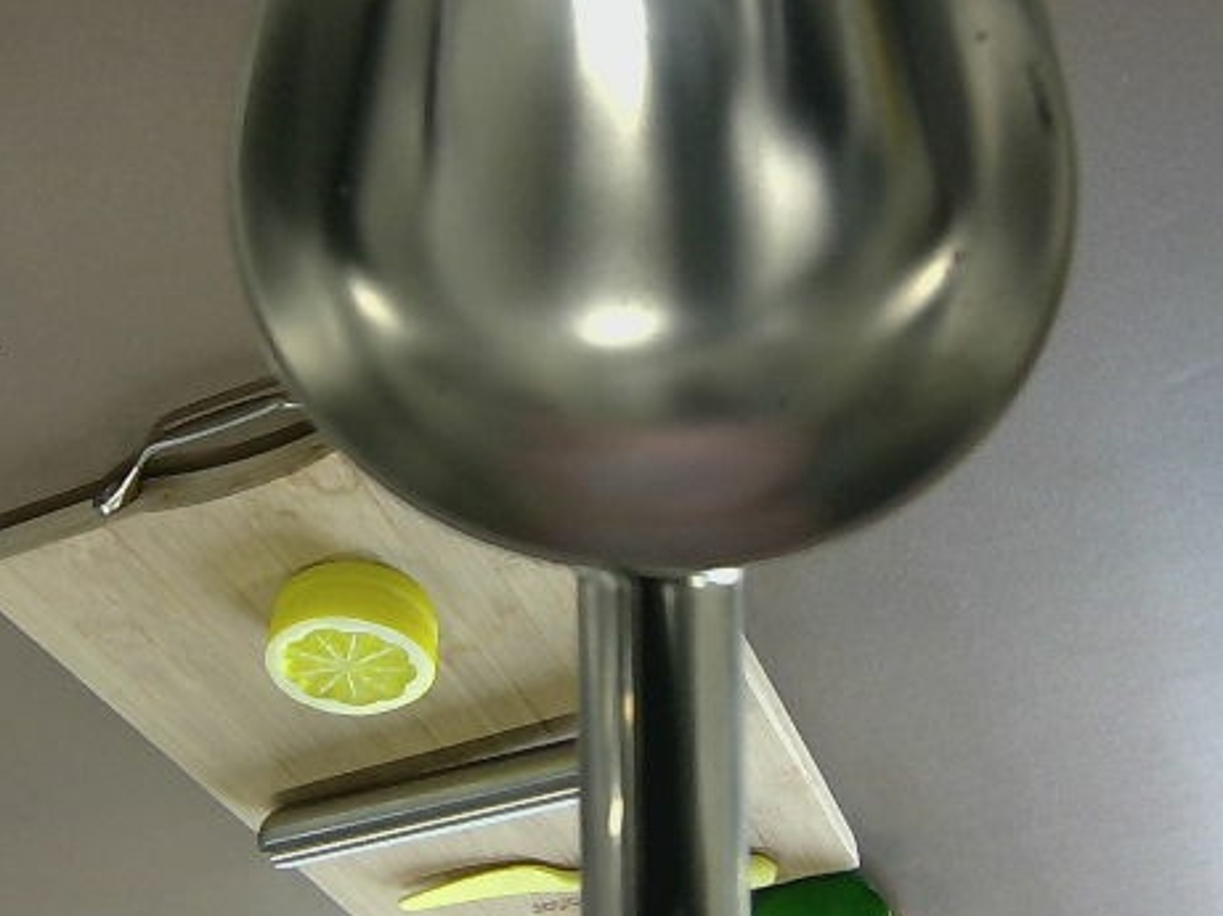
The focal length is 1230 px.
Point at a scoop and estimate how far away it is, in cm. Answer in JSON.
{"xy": [656, 144], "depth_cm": 10.1}
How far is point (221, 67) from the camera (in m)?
0.326
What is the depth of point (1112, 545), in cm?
44.2
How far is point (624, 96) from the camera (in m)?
0.100
